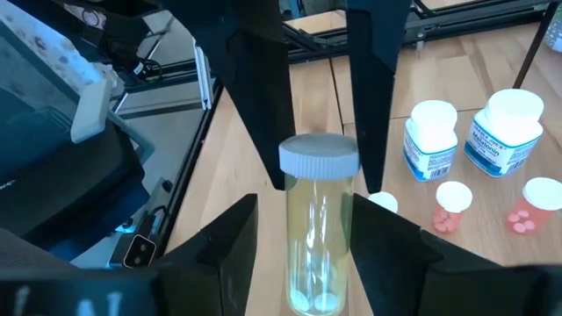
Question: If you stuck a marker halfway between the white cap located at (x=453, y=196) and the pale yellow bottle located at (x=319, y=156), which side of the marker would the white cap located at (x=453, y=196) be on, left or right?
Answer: right

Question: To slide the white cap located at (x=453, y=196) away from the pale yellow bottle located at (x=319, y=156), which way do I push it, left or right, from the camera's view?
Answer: right

